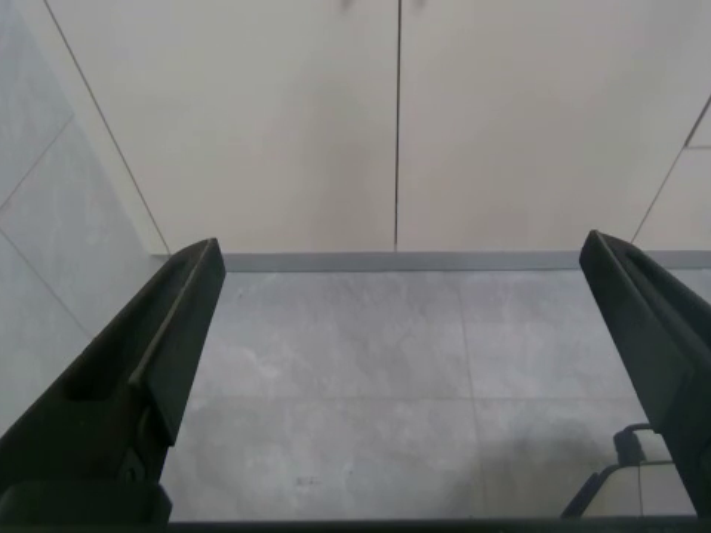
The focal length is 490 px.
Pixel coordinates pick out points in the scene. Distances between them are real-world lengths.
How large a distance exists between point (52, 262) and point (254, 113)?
0.335 metres

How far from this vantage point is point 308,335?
0.926 metres

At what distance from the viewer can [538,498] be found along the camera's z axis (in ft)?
2.373

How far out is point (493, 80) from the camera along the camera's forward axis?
620 mm

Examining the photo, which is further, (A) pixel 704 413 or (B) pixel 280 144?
(B) pixel 280 144

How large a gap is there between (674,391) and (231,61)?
0.640 m

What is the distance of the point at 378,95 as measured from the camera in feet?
2.113

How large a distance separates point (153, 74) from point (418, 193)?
41.6cm

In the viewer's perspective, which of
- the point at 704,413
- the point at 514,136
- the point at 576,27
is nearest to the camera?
the point at 704,413

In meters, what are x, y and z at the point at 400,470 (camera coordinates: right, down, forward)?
(0.073, 0.325, 0.758)

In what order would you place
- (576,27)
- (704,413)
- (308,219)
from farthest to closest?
(308,219) → (576,27) → (704,413)

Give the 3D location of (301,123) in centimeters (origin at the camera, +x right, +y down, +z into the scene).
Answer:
(-7.5, -20.3, 68.2)

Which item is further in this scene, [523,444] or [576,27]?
[523,444]

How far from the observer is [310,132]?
2.279 ft

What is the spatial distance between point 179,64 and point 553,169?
0.553 meters

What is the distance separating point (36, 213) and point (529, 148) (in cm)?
67.4

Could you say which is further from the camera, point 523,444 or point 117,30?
point 523,444

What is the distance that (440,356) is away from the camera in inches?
34.92

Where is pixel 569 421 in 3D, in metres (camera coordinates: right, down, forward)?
(0.366, 0.263, 0.797)

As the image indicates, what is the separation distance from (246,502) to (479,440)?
0.385 meters

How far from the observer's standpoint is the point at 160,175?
0.767 meters

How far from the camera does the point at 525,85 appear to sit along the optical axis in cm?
62.2

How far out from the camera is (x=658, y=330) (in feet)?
0.298
